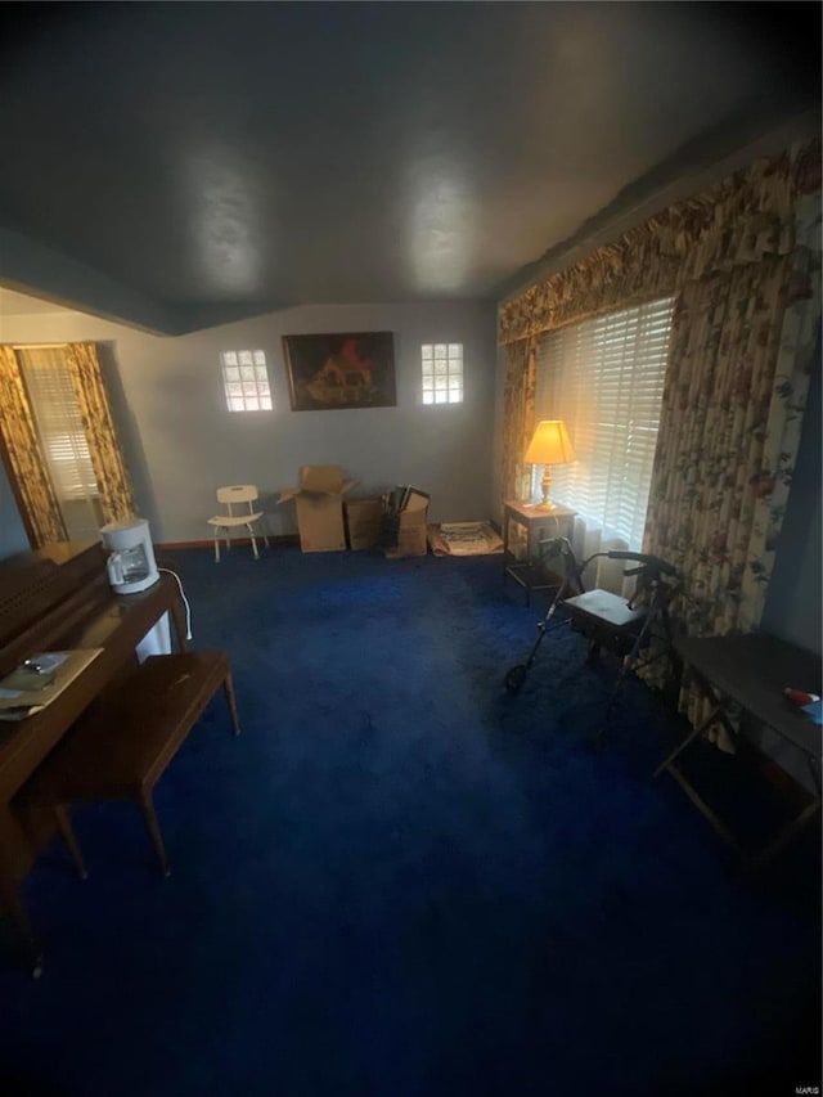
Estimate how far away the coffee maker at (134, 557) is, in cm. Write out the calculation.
Opposite edges: (123, 520), (138, 593)
Real size: about 34.5 cm
Size in pixels = sqrt((138 - 123)^2 + (593 - 520)^2) = 75 px
Focal length: about 430 px
Distance = focal length * real size / size in pixels = 430 * 34.5 / 75 = 197.8 cm
